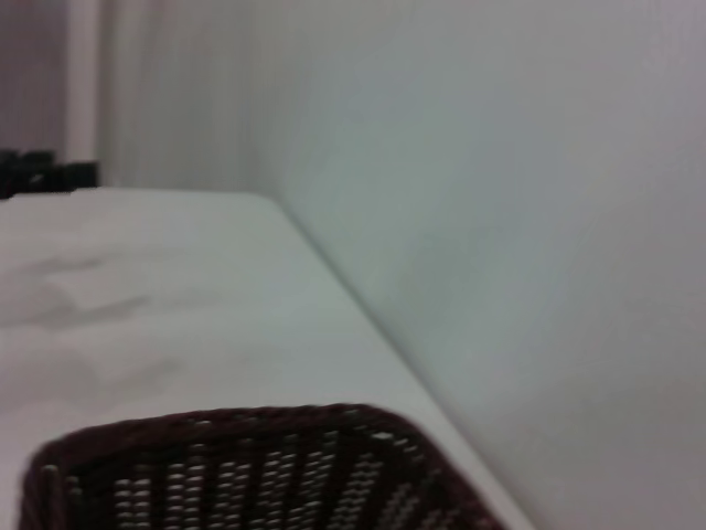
Input: The pale wall at 495,221: less than 27 centimeters from camera?
Output: Nope
Input: I want to know how far the point at 664,128 is from the camera. Roughly is fine.
Output: 45 centimeters
Input: camera to the point at 488,75 distance pls
Roughly is fine.
Output: 59 centimeters
Input: Which is more close to camera, the point at 640,235 or the point at 166,347?
Output: The point at 640,235
Input: Quick one: depth of the point at 345,307? Roughly is fine.
Output: 80 centimeters
